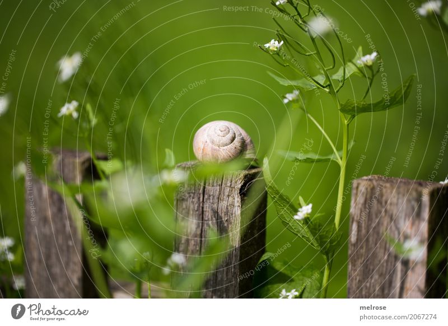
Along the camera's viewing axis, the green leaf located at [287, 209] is 14 inches out.
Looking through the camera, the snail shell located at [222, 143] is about 15 inches away.
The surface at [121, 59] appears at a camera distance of 17 inches.
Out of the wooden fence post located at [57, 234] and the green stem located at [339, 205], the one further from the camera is the wooden fence post.
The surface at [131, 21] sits 17 inches from the camera.
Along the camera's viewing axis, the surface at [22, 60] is 18 inches out.
